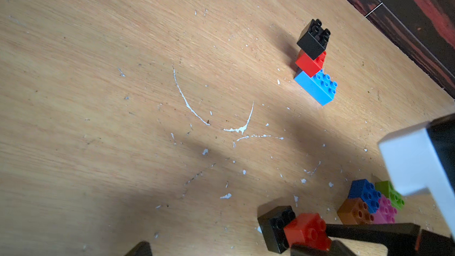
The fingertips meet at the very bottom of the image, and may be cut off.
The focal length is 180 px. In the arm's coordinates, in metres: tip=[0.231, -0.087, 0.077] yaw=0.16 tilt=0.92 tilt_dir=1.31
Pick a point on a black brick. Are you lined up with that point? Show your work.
Black brick: pixel (274, 229)
Where the gripper would land, going straight down: (195, 236)
Error right in the image ≈ 0.067 m
Error up in the image ≈ 0.004 m
Image right, in the arm's axes = (cos(yaw), sin(yaw)) = (cos(0.16), sin(0.16)) = (0.987, 0.159)
Image up, in the arm's axes = (-sin(yaw), cos(yaw)) = (-0.159, 0.987)
Move = error right × image right + error up × image up = 0.067 × (0.987, 0.159) + 0.004 × (-0.159, 0.987) = (0.065, 0.015) m
Target = tip + move = (0.231, -0.087) + (0.065, 0.015) = (0.296, -0.072) m
Distance to move = √(0.065² + 0.015²) = 0.067 m
Lined up (within 0.02 m)? 0.067 ≥ 0.02, so no
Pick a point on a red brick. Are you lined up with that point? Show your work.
Red brick: pixel (306, 229)
Where the gripper would land, going straight down: (195, 236)
Error right in the image ≈ 0.080 m
Error up in the image ≈ 0.005 m
Image right, in the arm's axes = (cos(yaw), sin(yaw)) = (cos(0.16), sin(0.16)) = (0.987, 0.159)
Image up, in the arm's axes = (-sin(yaw), cos(yaw)) = (-0.159, 0.987)
Move = error right × image right + error up × image up = 0.080 × (0.987, 0.159) + 0.005 × (-0.159, 0.987) = (0.078, 0.018) m
Target = tip + move = (0.231, -0.087) + (0.078, 0.018) = (0.309, -0.069) m
Distance to move = √(0.078² + 0.018²) = 0.080 m
Lined up (within 0.02 m)? 0.080 ≥ 0.02, so no
